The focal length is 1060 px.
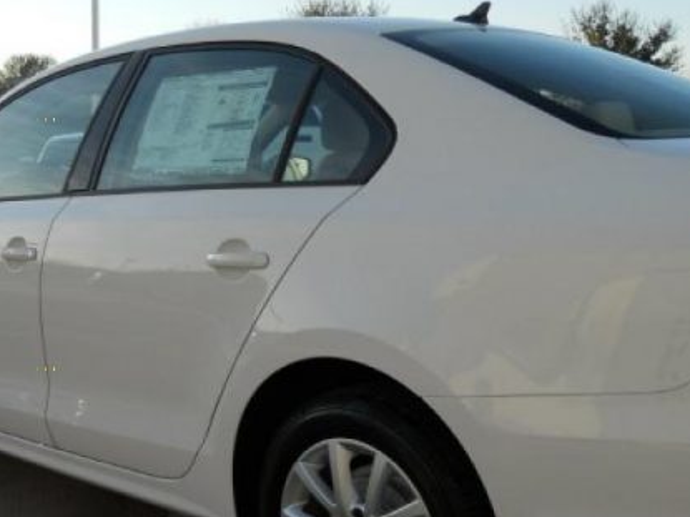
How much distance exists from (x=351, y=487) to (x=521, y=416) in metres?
0.57

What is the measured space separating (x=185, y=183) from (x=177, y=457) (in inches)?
31.0

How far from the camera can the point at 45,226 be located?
135 inches

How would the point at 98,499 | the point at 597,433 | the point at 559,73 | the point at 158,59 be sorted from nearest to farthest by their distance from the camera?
the point at 597,433
the point at 559,73
the point at 158,59
the point at 98,499

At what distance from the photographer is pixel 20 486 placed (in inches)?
168

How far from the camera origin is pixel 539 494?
2226 millimetres

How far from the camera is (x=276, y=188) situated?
2.83 meters

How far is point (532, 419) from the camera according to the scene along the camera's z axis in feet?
7.26

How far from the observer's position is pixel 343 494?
2.61 m

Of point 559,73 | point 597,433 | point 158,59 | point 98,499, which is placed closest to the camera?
point 597,433

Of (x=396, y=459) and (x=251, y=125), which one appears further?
(x=251, y=125)

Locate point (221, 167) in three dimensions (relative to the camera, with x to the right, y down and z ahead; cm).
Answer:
(-35, -26, 304)

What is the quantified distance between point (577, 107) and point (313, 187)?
2.27ft

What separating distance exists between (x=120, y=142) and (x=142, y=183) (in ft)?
0.74

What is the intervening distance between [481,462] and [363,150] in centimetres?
86

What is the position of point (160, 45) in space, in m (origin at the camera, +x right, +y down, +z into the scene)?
(-0.59, -0.68, 3.41)

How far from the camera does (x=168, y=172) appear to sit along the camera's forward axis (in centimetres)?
318

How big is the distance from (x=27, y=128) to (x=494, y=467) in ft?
7.70

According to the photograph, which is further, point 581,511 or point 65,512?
point 65,512

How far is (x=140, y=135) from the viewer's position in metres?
3.35

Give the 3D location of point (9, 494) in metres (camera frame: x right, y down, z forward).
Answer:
(-1.32, 0.93, 4.17)

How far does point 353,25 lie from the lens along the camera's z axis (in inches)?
118
